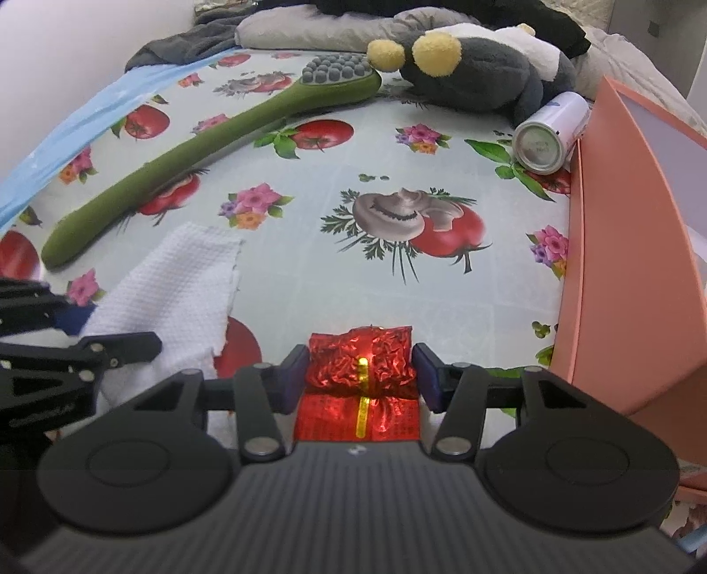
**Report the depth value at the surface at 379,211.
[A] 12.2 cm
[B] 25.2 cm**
B

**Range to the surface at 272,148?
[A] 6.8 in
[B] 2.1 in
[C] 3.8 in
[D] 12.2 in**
D

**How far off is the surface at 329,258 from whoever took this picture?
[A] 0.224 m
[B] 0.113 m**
A

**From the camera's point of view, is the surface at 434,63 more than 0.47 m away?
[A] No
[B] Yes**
A

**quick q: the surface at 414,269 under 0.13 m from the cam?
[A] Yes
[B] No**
B

